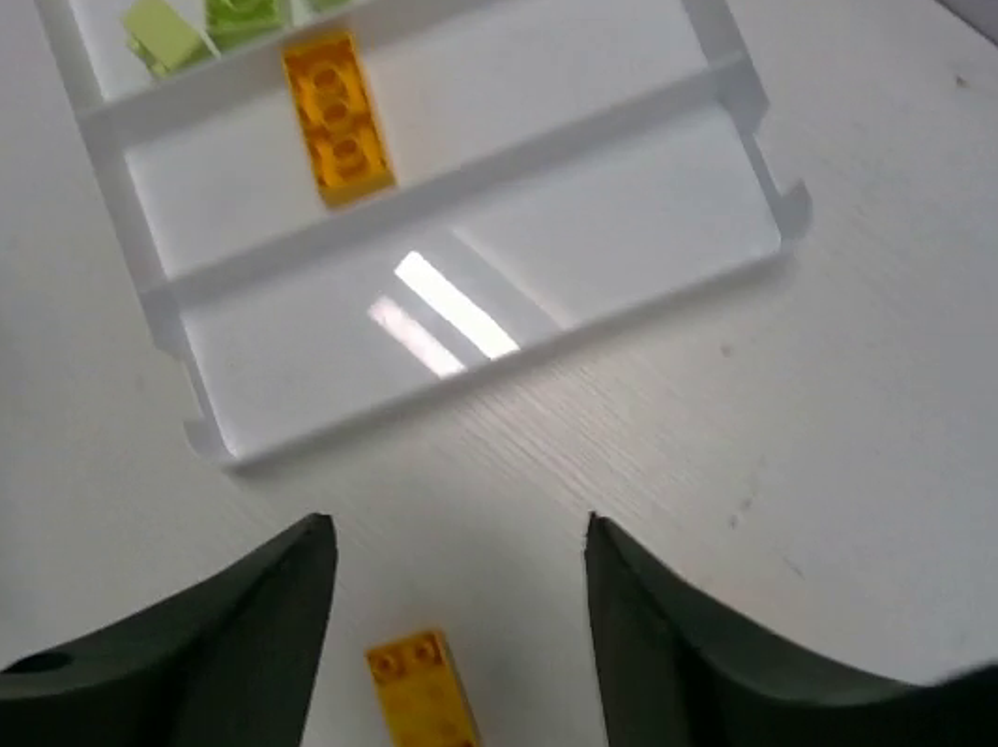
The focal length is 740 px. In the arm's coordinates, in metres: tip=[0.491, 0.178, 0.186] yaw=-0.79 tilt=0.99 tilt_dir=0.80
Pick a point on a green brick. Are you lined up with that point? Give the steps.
Green brick: pixel (242, 17)
Where the gripper would land, going straight down: (486, 528)
Offset right in the picture ≈ -0.104 m
Offset up in the picture ≈ 0.216 m
Picture right, in the arm's axes = (cos(yaw), sin(yaw)) = (cos(-0.79), sin(-0.79)) = (0.704, -0.710)
Picture up, in the arm's axes = (-sin(yaw), cos(yaw)) = (0.710, 0.704)
Move = offset right × picture right + offset up × picture up = -0.104 × (0.704, -0.710) + 0.216 × (0.710, 0.704) = (0.080, 0.226) m
New position = tip + move = (0.491, 0.178) + (0.080, 0.226) = (0.571, 0.404) m
Distance to move = √(0.080² + 0.226²) = 0.240 m
Lined up (within 0.02 m)? 0.240 ≥ 0.02, so no
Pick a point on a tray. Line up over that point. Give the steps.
Tray: pixel (579, 167)
Where the gripper would land, going straight down: (486, 528)
Offset right in the picture ≈ 0.040 m
Offset up in the picture ≈ 0.159 m
Picture right, in the arm's axes = (cos(yaw), sin(yaw)) = (cos(-0.79), sin(-0.79)) = (0.704, -0.710)
Picture up, in the arm's axes = (-sin(yaw), cos(yaw)) = (0.710, 0.704)
Move = offset right × picture right + offset up × picture up = 0.040 × (0.704, -0.710) + 0.159 × (0.710, 0.704) = (0.141, 0.084) m
New position = tip + move = (0.491, 0.178) + (0.141, 0.084) = (0.632, 0.262) m
Distance to move = √(0.141² + 0.084²) = 0.164 m
Lined up before the move (within 0.02 m)? 0.164 ≥ 0.02, so no
